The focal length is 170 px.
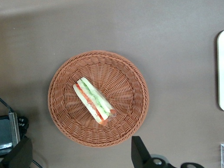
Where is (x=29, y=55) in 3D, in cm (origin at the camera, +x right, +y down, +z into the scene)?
(-25.1, -8.9, 51.0)

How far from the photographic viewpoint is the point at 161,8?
1.656ft

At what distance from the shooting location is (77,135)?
1.729 feet

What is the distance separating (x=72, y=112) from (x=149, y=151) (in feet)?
0.970

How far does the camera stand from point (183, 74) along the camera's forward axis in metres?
0.547

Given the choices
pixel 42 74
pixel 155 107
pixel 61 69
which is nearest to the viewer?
pixel 61 69

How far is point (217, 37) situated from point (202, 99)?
19.9cm

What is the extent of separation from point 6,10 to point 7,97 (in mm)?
264

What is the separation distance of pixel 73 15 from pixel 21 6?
15.3 cm

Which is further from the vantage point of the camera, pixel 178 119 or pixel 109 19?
pixel 178 119

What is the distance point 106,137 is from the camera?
0.539 meters

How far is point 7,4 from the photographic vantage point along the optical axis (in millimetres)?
479

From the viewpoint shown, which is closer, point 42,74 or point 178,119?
point 42,74

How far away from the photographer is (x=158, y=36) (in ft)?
1.706

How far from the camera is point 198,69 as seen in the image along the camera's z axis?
21.53 inches

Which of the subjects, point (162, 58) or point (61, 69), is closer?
point (61, 69)

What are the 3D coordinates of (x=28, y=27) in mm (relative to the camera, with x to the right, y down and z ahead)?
(-248, -169, 494)

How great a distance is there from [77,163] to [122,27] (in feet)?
1.565

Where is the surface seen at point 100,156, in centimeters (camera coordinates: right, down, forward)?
(-3.9, 25.2, 58.9)

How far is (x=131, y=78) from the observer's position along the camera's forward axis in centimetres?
51.4

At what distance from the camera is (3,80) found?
520 millimetres

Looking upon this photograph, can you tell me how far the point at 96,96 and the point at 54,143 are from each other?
25.4 cm

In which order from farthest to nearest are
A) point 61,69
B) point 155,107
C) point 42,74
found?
point 155,107, point 42,74, point 61,69
